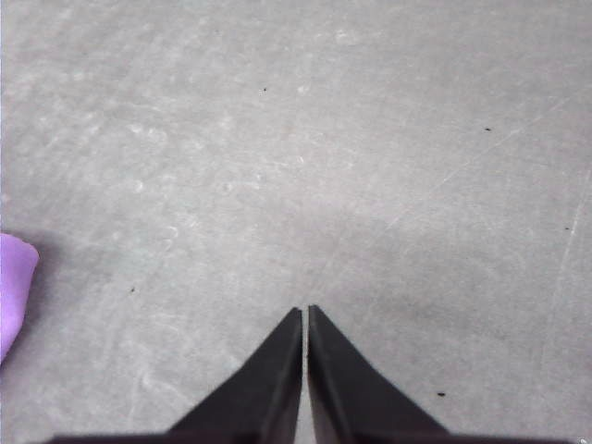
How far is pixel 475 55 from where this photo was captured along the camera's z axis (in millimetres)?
443

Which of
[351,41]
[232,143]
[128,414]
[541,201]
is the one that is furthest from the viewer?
[351,41]

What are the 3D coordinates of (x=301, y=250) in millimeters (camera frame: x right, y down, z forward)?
(-2, 25, 350)

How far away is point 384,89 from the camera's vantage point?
43.0 cm

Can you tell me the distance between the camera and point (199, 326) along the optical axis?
0.33 metres

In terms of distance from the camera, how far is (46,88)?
0.46 m

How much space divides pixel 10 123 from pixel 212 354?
0.34 meters

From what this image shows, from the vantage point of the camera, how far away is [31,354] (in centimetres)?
32.2

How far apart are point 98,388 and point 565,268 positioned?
1.195ft

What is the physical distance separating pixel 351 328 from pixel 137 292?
0.17 m

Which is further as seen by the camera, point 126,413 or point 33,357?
point 33,357

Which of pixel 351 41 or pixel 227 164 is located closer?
pixel 227 164

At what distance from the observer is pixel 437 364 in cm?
30.0

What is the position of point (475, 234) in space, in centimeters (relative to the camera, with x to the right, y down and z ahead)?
(14.2, 1.1, 34.6)

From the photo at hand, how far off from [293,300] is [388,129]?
0.19 meters

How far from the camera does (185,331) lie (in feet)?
1.06

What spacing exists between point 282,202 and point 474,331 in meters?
0.19

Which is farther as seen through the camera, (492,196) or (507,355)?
(492,196)

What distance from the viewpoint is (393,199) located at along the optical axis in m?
0.37

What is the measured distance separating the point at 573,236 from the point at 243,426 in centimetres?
35.5

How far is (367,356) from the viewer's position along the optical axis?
30.6 cm

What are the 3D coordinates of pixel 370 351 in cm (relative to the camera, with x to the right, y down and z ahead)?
(4.9, 9.6, 30.8)

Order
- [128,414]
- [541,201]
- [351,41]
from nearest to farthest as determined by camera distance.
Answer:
[128,414] < [541,201] < [351,41]
